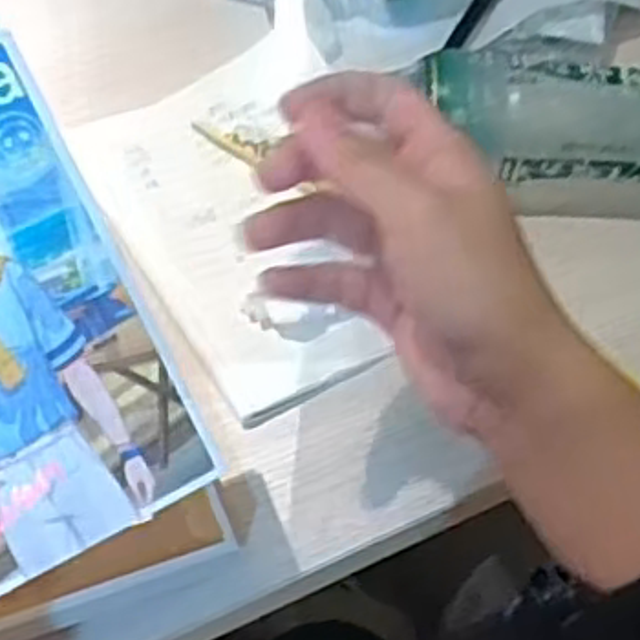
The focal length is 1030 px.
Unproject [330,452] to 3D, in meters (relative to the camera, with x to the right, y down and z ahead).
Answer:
(0.004, 0.060, 0.460)

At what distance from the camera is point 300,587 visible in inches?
16.99

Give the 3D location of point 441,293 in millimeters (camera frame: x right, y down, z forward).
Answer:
(37, -7, 313)

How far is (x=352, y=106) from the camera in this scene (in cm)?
36.3

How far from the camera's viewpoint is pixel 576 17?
2.015 feet

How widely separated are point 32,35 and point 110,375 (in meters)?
0.371

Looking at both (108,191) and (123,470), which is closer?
(123,470)

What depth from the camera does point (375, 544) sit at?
0.439m

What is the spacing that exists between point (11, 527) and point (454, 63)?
1.072 feet

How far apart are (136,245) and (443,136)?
0.740ft

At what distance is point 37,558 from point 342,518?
16.1 cm

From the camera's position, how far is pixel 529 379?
309 millimetres

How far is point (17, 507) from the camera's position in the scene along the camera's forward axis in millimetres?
309

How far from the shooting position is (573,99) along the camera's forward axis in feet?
1.686

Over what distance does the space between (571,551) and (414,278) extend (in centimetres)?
10.1

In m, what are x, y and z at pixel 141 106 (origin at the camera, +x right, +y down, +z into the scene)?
(-0.098, -0.114, 0.586)

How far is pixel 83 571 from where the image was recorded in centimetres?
38.7

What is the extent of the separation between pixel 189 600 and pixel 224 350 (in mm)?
124

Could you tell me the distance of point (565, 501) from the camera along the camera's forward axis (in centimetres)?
32.0
